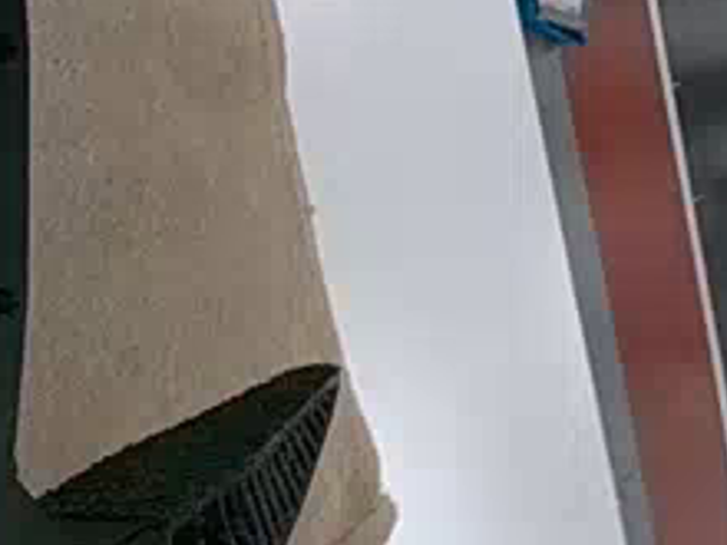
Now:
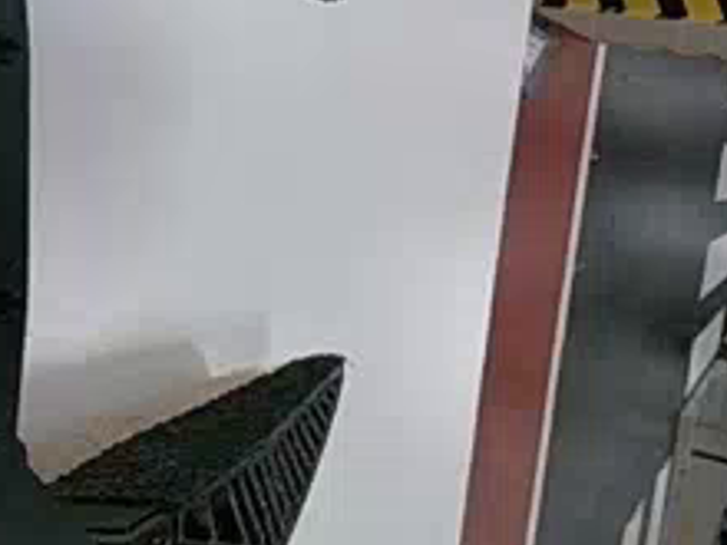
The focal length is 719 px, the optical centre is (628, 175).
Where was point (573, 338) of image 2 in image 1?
[714, 267]
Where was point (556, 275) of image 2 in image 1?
[677, 210]
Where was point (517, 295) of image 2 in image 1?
[644, 237]
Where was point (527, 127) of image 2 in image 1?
[598, 73]
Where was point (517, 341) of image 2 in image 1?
[659, 281]
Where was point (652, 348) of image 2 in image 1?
out of view
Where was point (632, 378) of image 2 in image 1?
out of view
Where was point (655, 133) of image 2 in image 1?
out of view
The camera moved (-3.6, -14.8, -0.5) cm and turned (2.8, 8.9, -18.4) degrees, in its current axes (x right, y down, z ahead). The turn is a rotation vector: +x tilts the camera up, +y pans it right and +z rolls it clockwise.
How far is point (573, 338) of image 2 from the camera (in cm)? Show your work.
In image 1: (714, 267)
Lens distortion: small
With the camera's turn undone = (714, 267) rotated by (-2.8, -8.9, 18.4) degrees = (565, 307)
Disparity in y = 307 − 338 = -31 px
Pixels from centre = 307 − 175 = 132 px
Depth = (focal length × move down − pixels from centre × move ahead) / disparity = (719 × (-14.8) − 132 × (-0.5)) / (-31) = (-10641.2 − (-66)) / (-31) = -10575.2 / (-31) = 341.1 cm
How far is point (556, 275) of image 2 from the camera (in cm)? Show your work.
In image 1: (677, 210)
Lens distortion: small
With the camera's turn undone = (677, 210) rotated by (-2.8, -8.9, 18.4) degrees = (548, 241)
Disparity in y = 241 − 275 = -34 px
Pixels from centre = 241 − 175 = 66 px
Depth = (focal length × move down − pixels from centre × move ahead) / disparity = (719 × (-14.8) − 66 × (-0.5)) / (-34) = (-10641.2 − (-33)) / (-34) = -10608.2 / (-34) = 312.0 cm
